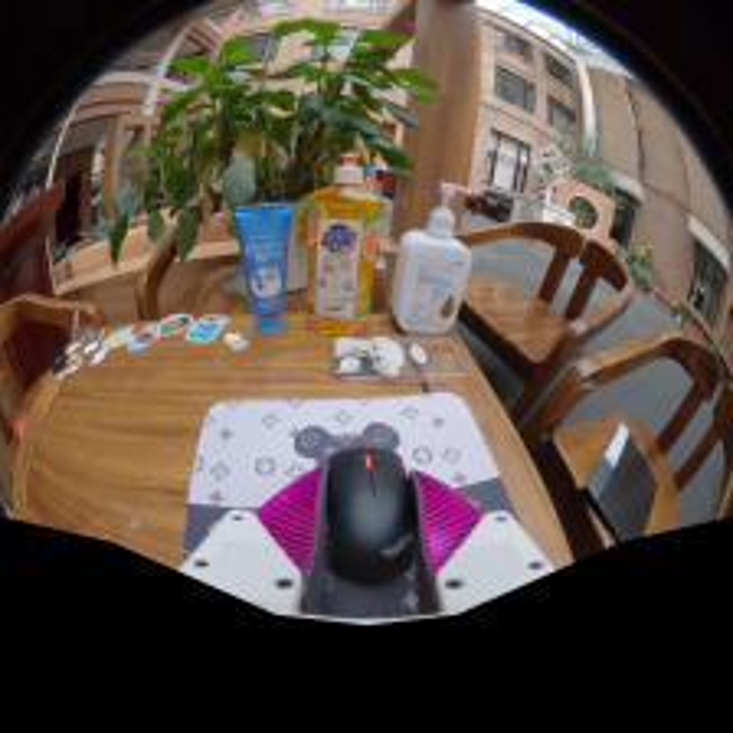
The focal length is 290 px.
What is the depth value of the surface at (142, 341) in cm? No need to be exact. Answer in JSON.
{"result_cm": 31}

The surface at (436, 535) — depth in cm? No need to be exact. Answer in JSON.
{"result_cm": 9}

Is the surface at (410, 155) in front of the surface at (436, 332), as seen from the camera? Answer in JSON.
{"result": false}

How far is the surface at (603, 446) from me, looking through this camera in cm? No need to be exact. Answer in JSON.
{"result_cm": 44}

